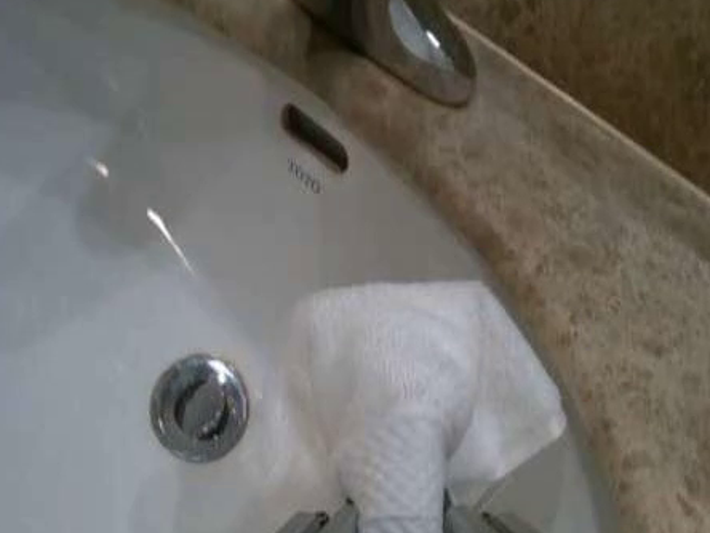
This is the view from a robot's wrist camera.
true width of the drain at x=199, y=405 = 61 mm
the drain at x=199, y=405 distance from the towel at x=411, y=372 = 202 mm
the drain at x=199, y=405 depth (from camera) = 341 mm
